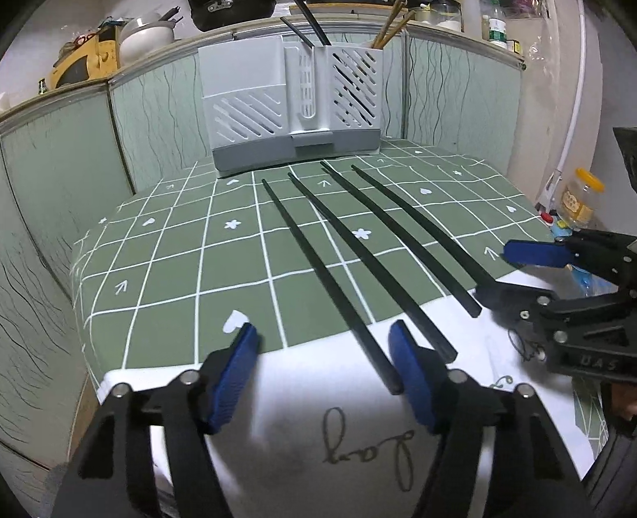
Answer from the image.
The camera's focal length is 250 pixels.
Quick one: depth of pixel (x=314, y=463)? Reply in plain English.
Pixel (x=314, y=463) sits 74 millimeters from the camera.
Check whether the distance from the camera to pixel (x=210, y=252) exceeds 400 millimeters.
no
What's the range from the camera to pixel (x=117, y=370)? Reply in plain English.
The range from the camera to pixel (x=117, y=370) is 100 millimeters.
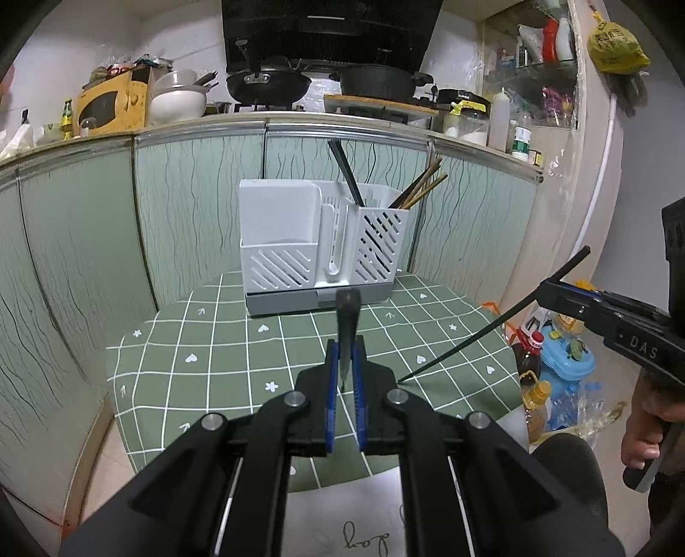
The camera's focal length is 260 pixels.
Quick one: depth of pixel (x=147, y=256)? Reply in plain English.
Pixel (x=147, y=256) sits 722 millimeters from the camera.
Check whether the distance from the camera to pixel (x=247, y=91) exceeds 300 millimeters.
yes
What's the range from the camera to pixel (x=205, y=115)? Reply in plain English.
The range from the camera to pixel (x=205, y=115) is 680 millimeters.
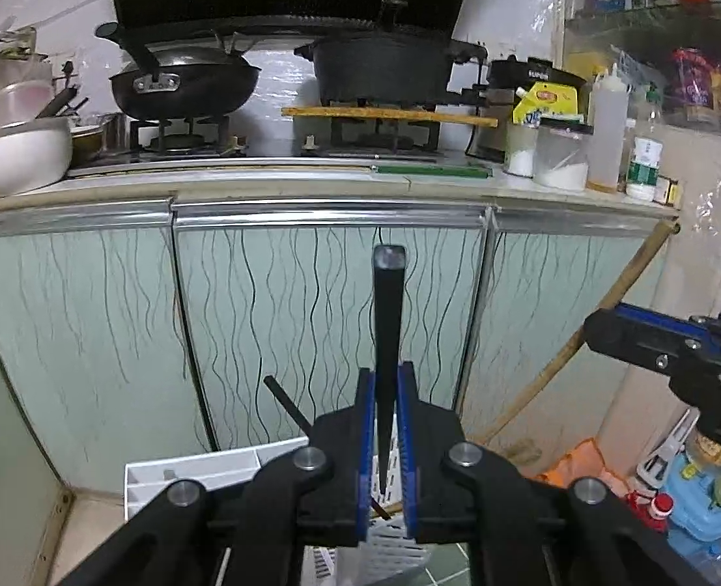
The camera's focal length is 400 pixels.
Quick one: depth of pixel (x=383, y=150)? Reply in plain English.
Pixel (x=383, y=150) sits 739 millimeters from the camera.
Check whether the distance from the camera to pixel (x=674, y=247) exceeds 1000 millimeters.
no
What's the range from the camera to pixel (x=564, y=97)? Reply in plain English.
The range from the camera to pixel (x=564, y=97) is 727 millimeters.
